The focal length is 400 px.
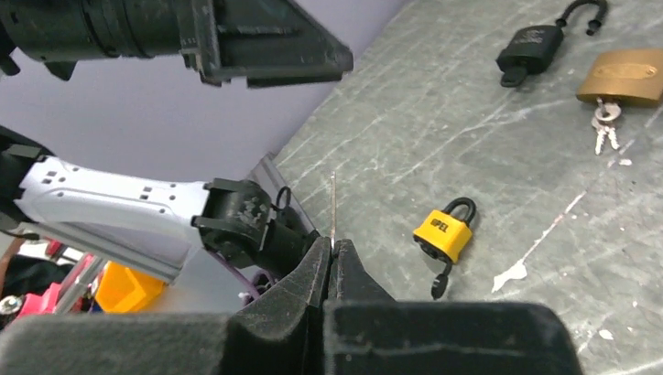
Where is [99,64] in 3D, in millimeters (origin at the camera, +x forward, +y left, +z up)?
(612, 346, 184)

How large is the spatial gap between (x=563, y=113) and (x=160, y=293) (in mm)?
748

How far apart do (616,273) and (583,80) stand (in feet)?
0.664

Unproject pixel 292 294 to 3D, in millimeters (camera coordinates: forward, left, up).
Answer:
(89, 9, -24)

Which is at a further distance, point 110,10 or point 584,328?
point 584,328

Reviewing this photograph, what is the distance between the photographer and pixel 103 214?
45.3 cm

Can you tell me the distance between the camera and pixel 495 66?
1.560ft

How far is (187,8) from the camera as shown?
235 mm

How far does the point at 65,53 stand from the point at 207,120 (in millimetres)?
454

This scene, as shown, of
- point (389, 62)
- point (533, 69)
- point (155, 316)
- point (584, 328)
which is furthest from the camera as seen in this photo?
point (389, 62)

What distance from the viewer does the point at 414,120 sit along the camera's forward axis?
53.0 centimetres

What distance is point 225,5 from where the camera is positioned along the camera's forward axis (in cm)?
22.5

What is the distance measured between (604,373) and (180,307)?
64.4 centimetres

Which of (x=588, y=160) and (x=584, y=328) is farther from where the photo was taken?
(x=588, y=160)

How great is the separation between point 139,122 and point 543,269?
62.8 cm

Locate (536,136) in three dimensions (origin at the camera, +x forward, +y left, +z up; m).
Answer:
(0.383, -0.203, 0.050)

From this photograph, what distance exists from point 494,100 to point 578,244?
20.5 centimetres

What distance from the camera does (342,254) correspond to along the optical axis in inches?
4.68

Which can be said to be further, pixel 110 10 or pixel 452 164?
pixel 452 164

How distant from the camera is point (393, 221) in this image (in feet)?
1.510

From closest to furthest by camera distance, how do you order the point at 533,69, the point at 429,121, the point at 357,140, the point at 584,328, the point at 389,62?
the point at 584,328
the point at 533,69
the point at 429,121
the point at 357,140
the point at 389,62

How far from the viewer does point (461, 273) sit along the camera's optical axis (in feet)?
1.196

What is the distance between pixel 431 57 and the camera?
0.577 metres
